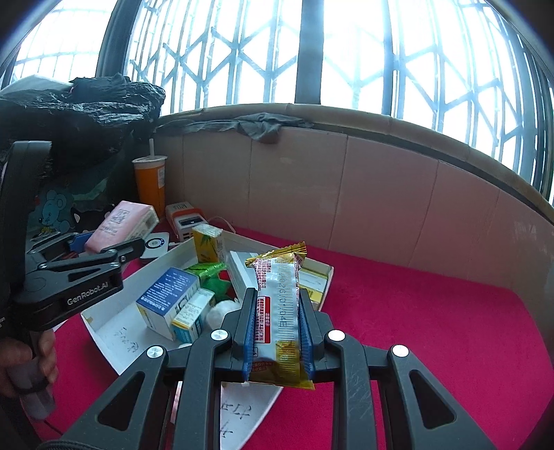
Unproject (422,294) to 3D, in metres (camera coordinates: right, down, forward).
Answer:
(0.285, 0.105, 0.325)

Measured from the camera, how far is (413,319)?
0.897 feet

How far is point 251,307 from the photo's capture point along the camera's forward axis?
9.4 centimetres

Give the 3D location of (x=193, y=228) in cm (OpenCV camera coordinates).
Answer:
(-12.7, -1.7, 32.6)

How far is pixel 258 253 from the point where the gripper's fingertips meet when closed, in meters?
0.254

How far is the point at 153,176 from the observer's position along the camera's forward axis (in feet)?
1.337

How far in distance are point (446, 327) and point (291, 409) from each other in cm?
28.1

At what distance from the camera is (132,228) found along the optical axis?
0.479ft

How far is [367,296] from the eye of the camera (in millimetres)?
325

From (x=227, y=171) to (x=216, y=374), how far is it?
0.443m

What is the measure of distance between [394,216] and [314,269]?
20.7 cm

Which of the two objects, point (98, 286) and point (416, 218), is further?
point (416, 218)

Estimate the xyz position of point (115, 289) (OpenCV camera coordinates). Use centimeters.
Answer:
(-9.3, 3.0, 9.9)

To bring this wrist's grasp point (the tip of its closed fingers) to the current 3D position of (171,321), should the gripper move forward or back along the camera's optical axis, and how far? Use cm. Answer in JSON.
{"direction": "forward", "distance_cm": 7.4}

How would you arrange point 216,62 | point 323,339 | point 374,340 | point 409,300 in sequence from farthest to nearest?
point 216,62 → point 409,300 → point 374,340 → point 323,339

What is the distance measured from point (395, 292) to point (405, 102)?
0.517 m

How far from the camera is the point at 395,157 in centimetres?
33.7

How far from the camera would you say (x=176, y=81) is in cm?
59.8

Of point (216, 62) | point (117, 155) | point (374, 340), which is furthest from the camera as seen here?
point (216, 62)

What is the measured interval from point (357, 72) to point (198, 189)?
54.9cm

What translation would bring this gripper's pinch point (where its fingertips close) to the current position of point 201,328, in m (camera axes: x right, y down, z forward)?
(-0.085, 0.069, 0.099)

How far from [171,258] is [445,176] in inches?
20.87

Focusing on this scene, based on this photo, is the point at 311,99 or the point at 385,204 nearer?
the point at 385,204

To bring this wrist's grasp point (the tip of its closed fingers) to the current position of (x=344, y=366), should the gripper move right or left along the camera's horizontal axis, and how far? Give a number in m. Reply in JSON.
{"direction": "right", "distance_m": 0.022}

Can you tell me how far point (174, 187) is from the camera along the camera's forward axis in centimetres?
51.4

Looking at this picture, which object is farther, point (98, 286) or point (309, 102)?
point (309, 102)

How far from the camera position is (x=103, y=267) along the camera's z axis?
0.329ft
